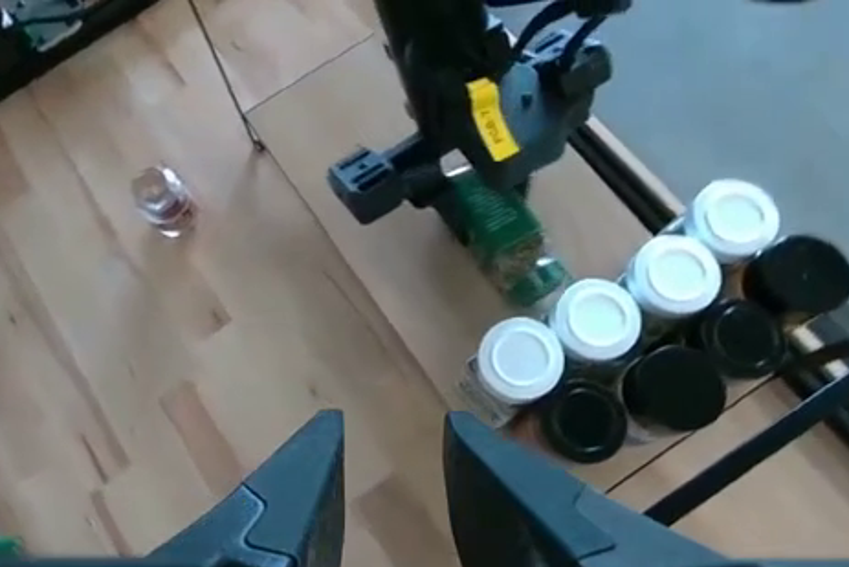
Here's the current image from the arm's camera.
### Is the width of the white lid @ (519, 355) under 0.9 inches? (yes/no)
No

### Answer up or down. In the frame, which way is the white-lidded jar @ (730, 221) from the white lid?
up

### The white-lidded jar wider than 0.9 inches? (yes/no)
Yes

### For a robot that picked up the white-lidded jar, which way would it carry it to reach the white lid, left or right in the frame?
left

